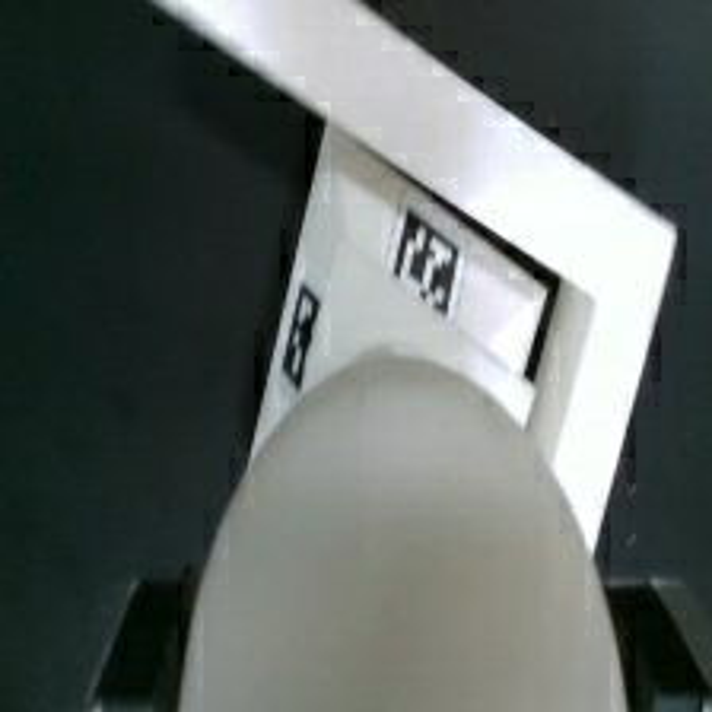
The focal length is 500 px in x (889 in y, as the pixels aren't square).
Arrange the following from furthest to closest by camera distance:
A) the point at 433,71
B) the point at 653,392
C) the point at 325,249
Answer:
the point at 653,392 → the point at 325,249 → the point at 433,71

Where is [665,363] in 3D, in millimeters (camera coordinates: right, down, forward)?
(120, 3, 198)

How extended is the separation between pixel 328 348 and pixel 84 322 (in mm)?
100

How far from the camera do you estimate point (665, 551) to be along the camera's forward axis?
20.7cm

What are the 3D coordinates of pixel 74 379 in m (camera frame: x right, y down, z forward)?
(-0.114, 0.007, 0.201)

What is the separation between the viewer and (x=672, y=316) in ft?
0.644

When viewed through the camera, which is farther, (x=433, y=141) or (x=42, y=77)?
(x=42, y=77)

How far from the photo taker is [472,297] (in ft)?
0.578

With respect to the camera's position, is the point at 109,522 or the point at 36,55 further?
the point at 109,522

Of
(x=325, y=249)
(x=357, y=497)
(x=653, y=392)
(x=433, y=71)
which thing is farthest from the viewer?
(x=653, y=392)

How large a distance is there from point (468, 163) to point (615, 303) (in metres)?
0.055

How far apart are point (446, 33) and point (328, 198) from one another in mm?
56

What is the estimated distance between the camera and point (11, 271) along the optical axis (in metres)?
0.196

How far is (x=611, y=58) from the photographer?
0.185 m

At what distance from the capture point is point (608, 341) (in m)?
0.168

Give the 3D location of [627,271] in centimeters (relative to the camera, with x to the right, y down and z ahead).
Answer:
(8.7, -1.4, 16.5)

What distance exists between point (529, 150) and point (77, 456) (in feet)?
0.605

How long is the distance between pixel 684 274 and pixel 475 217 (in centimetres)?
9.3

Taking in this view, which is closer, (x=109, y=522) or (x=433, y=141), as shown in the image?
(x=433, y=141)

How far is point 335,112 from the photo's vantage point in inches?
6.25

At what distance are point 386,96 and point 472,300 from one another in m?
0.050

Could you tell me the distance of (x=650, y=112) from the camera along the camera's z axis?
0.188 m

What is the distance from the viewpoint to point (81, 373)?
201mm
